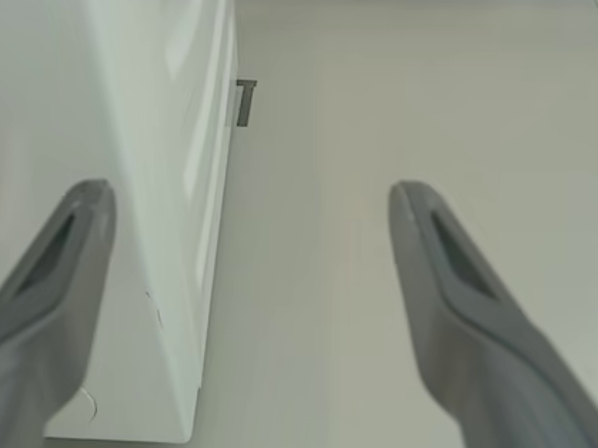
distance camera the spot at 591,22 895 millimeters
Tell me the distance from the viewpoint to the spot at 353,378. 538 millimeters
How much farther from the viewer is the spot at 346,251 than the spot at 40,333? 545 millimeters
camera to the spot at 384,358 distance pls 552 millimeters
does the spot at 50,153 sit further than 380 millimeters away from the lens nope
